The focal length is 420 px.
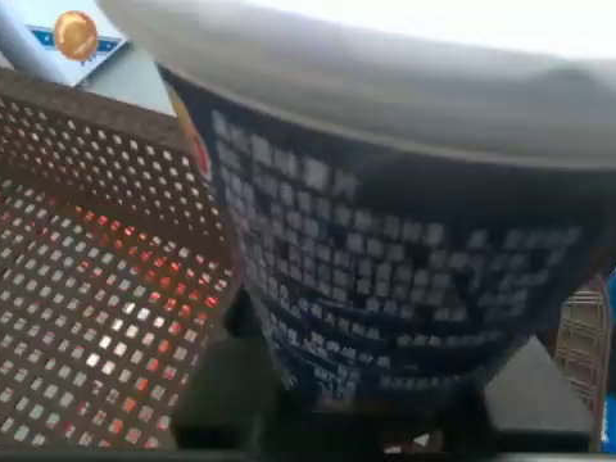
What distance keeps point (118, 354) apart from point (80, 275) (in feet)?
0.21

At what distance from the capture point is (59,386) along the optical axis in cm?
24.2

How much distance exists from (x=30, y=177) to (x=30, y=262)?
6.6 centimetres

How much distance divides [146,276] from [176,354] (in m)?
0.06

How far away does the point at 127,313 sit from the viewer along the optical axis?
10.24 inches

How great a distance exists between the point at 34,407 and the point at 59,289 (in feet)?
0.23

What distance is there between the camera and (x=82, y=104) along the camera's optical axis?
0.24m

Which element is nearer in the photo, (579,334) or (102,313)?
(579,334)

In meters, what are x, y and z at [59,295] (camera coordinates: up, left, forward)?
(-0.041, 0.158, 0.270)

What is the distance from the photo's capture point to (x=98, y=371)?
0.801 ft

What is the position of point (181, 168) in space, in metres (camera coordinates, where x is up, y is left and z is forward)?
(0.034, 0.068, 0.229)

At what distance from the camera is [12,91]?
0.814ft

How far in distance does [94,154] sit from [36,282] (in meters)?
0.10

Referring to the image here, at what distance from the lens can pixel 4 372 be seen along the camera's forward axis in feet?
0.81

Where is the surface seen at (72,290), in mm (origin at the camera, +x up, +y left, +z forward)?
(-38, 150, 270)

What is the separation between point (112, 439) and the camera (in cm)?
22.6

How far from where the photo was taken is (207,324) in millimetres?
254

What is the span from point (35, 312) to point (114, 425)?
93 mm

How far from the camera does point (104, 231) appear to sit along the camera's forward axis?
11.40 inches

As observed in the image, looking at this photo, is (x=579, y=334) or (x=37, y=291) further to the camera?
(x=37, y=291)
